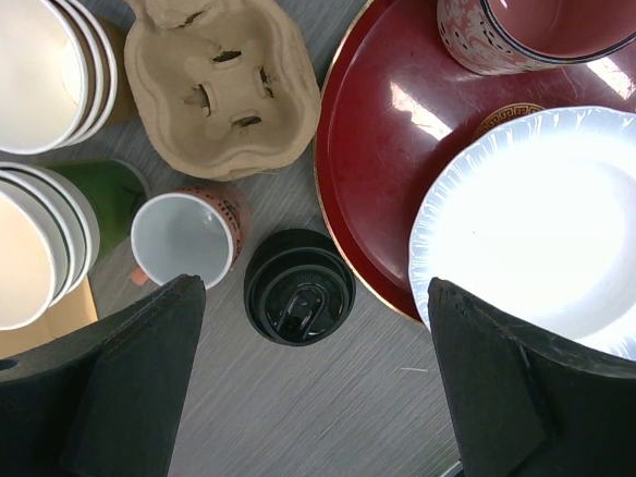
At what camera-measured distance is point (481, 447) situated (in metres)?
0.101

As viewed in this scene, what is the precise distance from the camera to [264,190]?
13.73 inches

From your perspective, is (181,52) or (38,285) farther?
(181,52)

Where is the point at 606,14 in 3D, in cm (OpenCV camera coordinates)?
(15.0, -11.7, 21.6)

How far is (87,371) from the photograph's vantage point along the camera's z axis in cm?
7.6

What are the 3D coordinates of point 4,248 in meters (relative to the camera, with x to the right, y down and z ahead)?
(-0.168, 0.005, 0.229)

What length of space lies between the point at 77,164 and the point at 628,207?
386 millimetres

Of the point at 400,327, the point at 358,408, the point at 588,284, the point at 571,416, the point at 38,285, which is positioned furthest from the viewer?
the point at 358,408

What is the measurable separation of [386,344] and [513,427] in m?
0.305

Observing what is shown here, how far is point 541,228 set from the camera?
31.6 cm

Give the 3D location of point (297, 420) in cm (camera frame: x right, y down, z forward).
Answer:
(-2.0, 17.9, 42.1)

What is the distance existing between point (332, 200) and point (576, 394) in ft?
0.905

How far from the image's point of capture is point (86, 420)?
0.076 metres

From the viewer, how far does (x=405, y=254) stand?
351mm

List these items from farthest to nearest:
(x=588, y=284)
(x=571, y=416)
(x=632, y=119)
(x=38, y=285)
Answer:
(x=588, y=284) > (x=632, y=119) > (x=38, y=285) > (x=571, y=416)

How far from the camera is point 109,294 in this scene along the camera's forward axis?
39.6 cm

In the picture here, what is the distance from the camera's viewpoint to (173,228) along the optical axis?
28.8 cm

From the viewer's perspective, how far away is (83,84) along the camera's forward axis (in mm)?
218

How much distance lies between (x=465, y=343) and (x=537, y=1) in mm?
278

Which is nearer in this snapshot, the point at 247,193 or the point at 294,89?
the point at 294,89

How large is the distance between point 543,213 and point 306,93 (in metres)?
0.197

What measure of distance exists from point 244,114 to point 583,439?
0.271m
